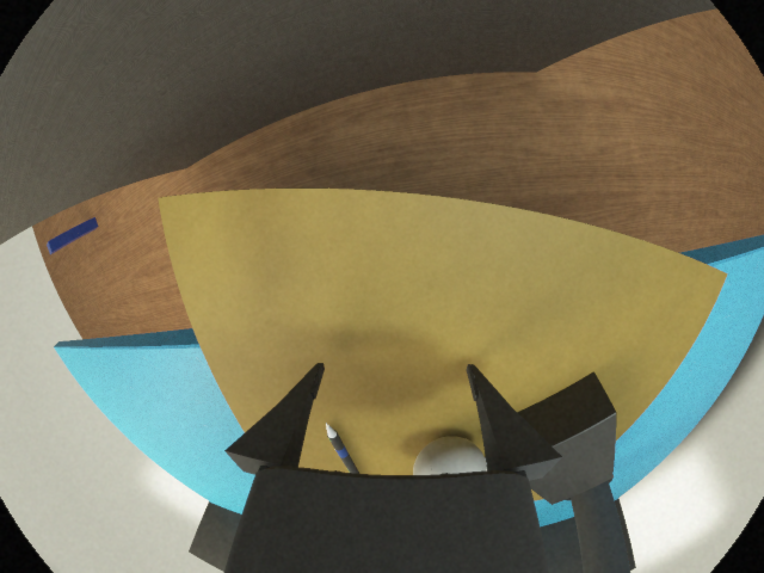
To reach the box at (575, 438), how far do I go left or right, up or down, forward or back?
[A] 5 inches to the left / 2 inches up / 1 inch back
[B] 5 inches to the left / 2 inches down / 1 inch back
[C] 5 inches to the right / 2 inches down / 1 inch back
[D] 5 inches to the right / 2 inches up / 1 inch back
C
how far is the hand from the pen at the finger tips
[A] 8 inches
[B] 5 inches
B
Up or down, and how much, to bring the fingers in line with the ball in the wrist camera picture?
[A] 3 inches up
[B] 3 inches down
B
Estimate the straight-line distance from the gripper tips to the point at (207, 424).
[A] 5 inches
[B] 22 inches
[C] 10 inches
C
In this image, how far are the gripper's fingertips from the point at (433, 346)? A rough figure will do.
1 inch
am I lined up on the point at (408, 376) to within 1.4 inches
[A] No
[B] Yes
B
